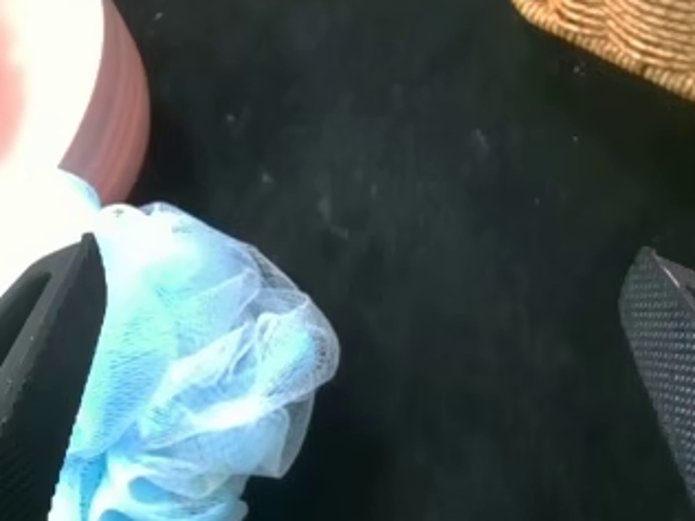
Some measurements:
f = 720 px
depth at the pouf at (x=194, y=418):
7.8 inches
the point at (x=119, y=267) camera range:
8.0 inches
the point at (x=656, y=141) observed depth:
9.6 inches
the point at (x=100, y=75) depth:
10.0 inches
